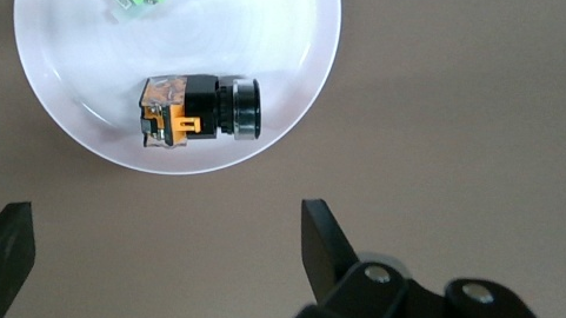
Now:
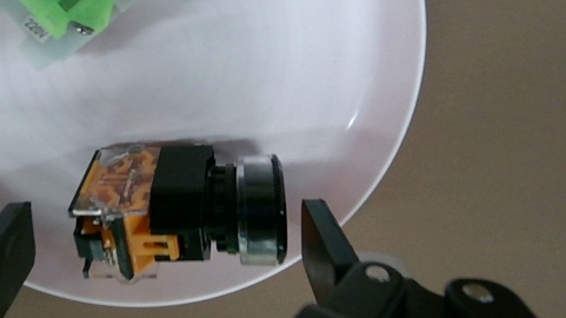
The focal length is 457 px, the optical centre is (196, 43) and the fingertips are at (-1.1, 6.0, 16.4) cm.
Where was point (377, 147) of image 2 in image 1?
[312, 83]
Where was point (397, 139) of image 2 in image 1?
[323, 77]
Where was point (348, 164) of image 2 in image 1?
[296, 93]
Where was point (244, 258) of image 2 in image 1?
[236, 136]
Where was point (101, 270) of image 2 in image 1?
[153, 141]
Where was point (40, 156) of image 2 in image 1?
[113, 82]
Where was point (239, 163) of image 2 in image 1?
[234, 83]
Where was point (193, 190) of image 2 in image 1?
[208, 94]
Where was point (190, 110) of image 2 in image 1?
[204, 56]
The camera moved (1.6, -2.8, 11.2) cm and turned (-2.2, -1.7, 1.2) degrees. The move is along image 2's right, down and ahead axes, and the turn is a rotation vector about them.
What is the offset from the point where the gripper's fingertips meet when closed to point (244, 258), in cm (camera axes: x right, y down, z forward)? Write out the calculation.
Same point in image 1: (236, 136)
Lens distortion: small
Corrected for the turn = (236, 136) rotated by (2.2, 1.7, -1.2) degrees = (251, 117)
Shift in y = 117 - 258 = -141 px
Pixels from centre = 117 - 43 = 74 px
Depth = (focal length * move down - pixels from centre * move ahead) / shift = (457 * (-2.8) - 74 * 11.2) / (-141) = (-1279.6 - 828.8) / (-141) = -2108.4 / (-141) = 15.0 cm
Right of the camera = (x - centre x) * depth / focal length = (244 - 196) * 15.0 / 457 = 1.6 cm
Down from the camera = (y - centre y) * depth / focal length = (258 - 43) * 15.0 / 457 = 7.1 cm
Offset = (right, down, depth) - fingertips = (1.6, 7.1, 15.0) - (-1.1, 6.0, 16.4) = (2.7, 1.1, -1.4) cm
Between the fingers? maybe
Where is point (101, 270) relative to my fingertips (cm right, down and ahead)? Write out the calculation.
Same point in image 1: (153, 141)
Lens distortion: small
Corrected for the turn = (153, 141) rotated by (2.2, 1.7, -1.2) degrees = (169, 123)
Shift in y = 123 - 270 = -147 px
Pixels from centre = 123 - 43 = 80 px
Depth = (focal length * move down - pixels from centre * move ahead) / shift = (457 * (-2.8) - 80 * 11.2) / (-147) = (-1279.6 - 896) / (-147) = -2175.6 / (-147) = 14.8 cm
Right of the camera = (x - centre x) * depth / focal length = (101 - 196) * 14.8 / 457 = -3.1 cm
Down from the camera = (y - centre y) * depth / focal length = (270 - 43) * 14.8 / 457 = 7.4 cm
Offset = (right, down, depth) - fingertips = (-3.1, 7.4, 14.8) - (-1.1, 6.0, 16.4) = (-2.0, 1.4, -1.6) cm
Between the fingers? maybe
